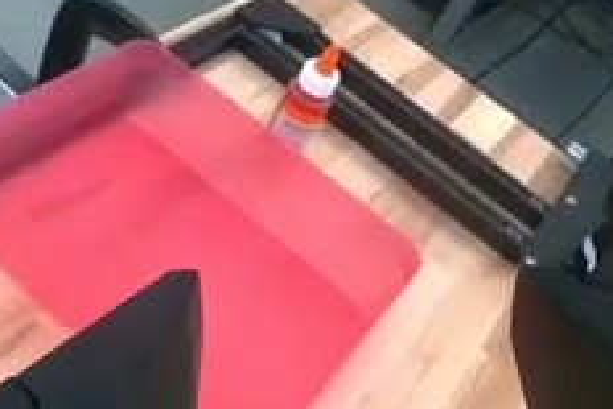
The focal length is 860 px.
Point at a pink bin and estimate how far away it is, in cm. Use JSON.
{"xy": [183, 204], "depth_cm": 60.8}
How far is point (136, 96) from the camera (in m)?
0.636
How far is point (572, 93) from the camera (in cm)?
250.9
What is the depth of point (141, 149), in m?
0.630
